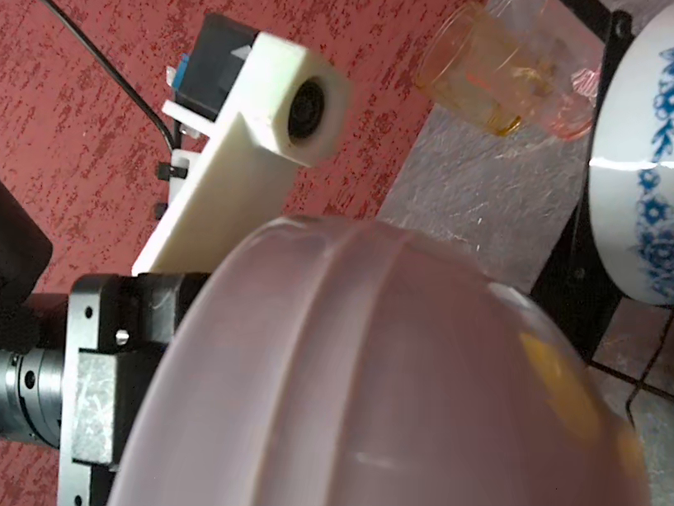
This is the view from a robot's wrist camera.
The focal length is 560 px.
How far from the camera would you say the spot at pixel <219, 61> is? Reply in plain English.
Close to 17.9 cm.

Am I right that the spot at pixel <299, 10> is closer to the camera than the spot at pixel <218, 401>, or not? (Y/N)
N.

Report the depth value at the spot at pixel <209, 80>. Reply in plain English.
It's about 18.0 cm away.

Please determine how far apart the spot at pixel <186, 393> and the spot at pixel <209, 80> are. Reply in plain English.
About 13.1 cm.

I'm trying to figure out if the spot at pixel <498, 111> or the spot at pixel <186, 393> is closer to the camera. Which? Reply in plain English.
The closer one is the spot at pixel <186, 393>.

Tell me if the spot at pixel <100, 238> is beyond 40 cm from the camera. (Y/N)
Y.

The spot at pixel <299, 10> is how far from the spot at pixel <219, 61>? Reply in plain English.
57.2 cm

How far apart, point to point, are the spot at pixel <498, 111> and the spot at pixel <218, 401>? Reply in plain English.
47.0 cm

